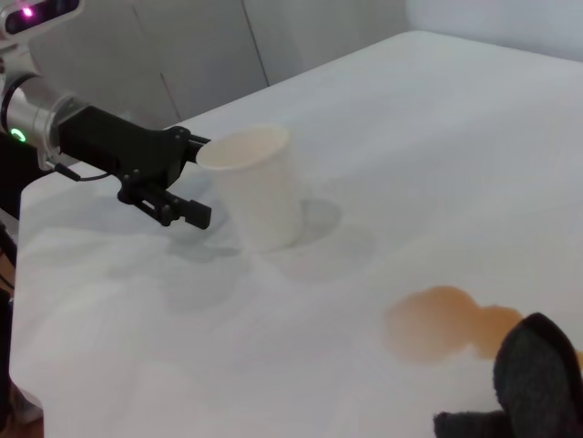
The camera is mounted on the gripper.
Which is nearest the camera out of the stains and the rag? The rag
How wide must the gripper open to fit around the cup (inches)? 2.4 in
What is the maximum extent of the cup (inches)? 4.0 in
